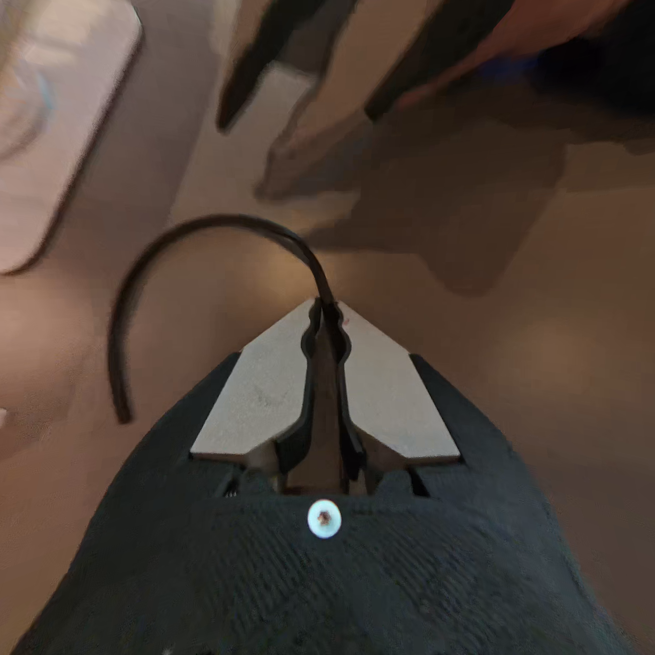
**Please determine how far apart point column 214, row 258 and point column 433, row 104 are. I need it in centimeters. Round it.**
18 centimeters.

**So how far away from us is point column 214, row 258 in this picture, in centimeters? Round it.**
18 centimeters.

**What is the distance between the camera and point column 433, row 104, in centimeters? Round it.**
18 centimeters.

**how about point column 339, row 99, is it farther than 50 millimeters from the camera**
Yes.

